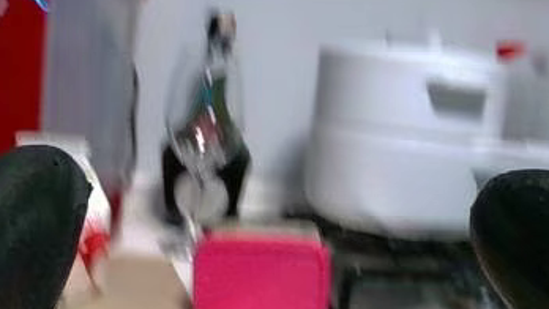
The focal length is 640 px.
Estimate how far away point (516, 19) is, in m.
0.87
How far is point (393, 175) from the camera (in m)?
0.59
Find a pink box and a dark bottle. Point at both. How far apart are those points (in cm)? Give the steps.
Pink box: pixel (259, 278), depth ≈ 43.7 cm
Dark bottle: pixel (221, 30), depth ≈ 69.7 cm
Offset in the image plane ≈ 21.3 cm
Depth offset = 69.7 - 43.7 = 26.0 cm
Total distance = √(offset in the image plane² + depth offset²) = √(21.3² + 26.0²) = 33.6 cm
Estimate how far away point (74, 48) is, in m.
0.55
